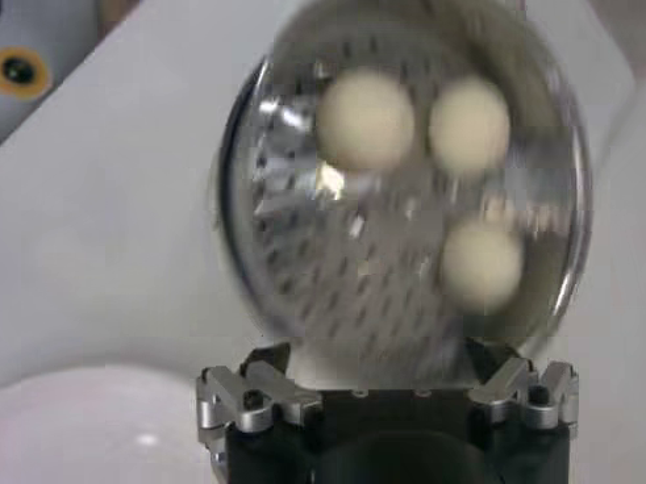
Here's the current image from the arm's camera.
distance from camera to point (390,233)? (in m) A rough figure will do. 0.36 m
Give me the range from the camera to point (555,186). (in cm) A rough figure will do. 37 cm
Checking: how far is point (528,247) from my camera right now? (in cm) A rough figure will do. 38 cm
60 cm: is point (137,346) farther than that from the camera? no
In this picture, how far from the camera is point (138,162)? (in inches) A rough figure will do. 17 in
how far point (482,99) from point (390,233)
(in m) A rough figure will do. 0.13 m
